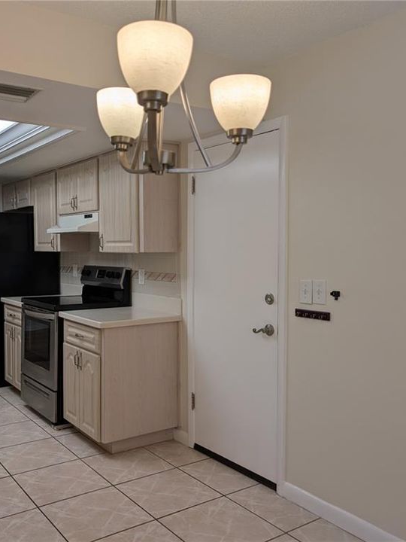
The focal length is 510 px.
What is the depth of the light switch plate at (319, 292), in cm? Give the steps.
Edges: (319, 280), (319, 304)
Real size ≈ 12.1 cm
Size in the image = 304 − 280 = 24 px
Distance = focal length × real size ÷ size in the image = 510 × 12.1 ÷ 24 = 257.1 cm
